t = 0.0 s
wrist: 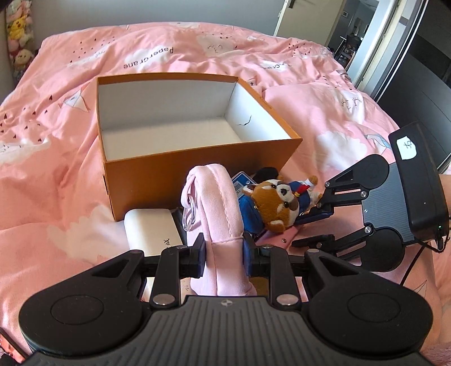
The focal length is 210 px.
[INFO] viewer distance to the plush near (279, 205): 25.4 cm.
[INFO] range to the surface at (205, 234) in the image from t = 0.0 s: 13.5 cm.
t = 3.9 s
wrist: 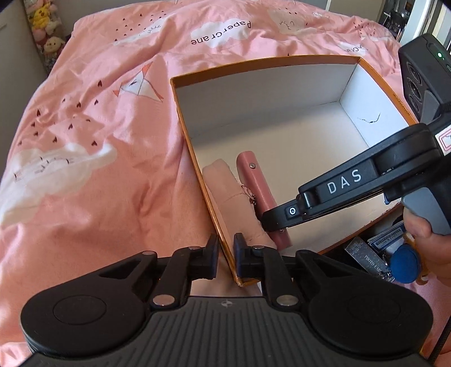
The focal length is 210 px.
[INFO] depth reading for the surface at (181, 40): 44.6 cm.
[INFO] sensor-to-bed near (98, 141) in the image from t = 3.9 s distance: 28.6 cm.
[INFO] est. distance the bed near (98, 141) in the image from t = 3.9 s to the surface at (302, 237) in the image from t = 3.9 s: 33.2 cm.
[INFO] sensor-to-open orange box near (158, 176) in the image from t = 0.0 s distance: 22.8 cm.
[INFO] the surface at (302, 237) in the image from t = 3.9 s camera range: 25.0 cm.
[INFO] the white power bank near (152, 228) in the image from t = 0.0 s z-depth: 23.9 cm.
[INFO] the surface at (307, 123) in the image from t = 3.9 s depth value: 33.8 cm.
